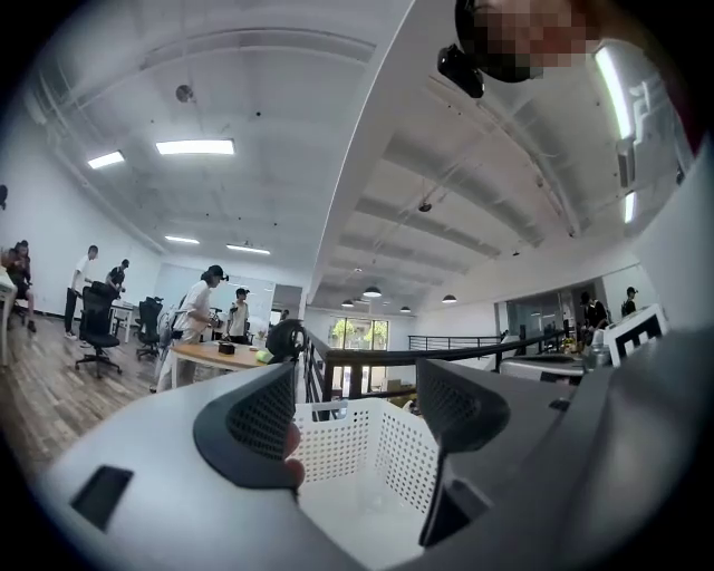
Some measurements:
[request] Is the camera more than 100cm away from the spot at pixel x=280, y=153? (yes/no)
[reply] yes
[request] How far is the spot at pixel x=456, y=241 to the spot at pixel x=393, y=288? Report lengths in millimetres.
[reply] about 3504mm
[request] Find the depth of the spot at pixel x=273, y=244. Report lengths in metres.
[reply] about 5.527m
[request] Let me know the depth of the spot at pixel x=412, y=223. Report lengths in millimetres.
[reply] about 4020mm
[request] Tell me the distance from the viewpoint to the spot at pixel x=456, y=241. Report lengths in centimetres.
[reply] about 445.5cm
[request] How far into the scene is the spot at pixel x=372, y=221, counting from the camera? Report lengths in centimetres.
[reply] about 420.1cm
